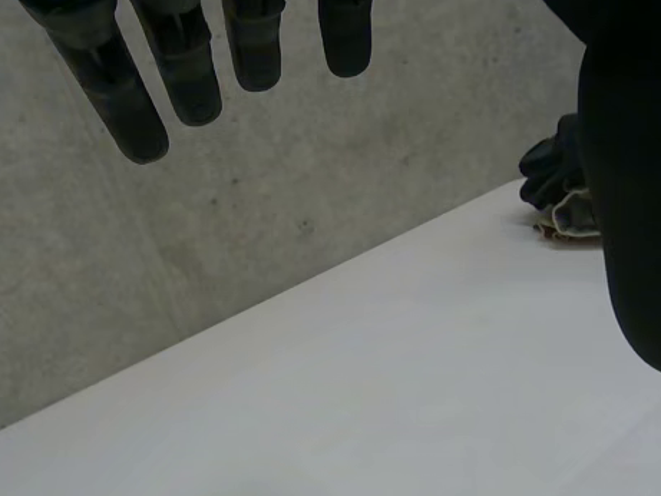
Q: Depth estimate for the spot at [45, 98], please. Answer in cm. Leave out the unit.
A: 64.6
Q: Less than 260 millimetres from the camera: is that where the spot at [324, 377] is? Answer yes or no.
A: No
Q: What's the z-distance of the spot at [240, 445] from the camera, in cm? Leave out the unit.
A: 44.9
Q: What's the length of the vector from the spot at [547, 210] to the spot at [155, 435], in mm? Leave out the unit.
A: 504
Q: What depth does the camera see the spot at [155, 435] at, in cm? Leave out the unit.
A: 51.3
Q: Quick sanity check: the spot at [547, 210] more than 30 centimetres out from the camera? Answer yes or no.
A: Yes
